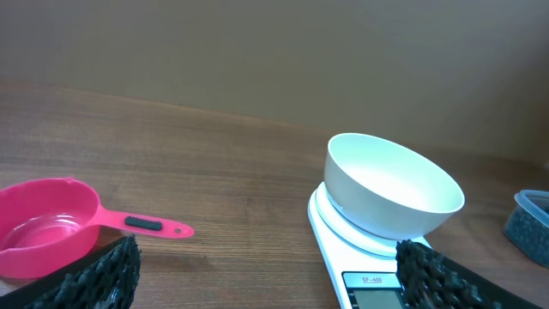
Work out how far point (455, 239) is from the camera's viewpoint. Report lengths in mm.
Depth: 423 mm.
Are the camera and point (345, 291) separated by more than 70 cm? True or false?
false
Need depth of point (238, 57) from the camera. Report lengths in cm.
Looks like 56.1 cm.
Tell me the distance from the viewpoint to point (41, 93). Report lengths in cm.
Maybe 49.1 cm.
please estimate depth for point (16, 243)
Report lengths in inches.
Close to 10.0 in.
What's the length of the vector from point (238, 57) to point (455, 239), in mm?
The distance is about 499 mm.
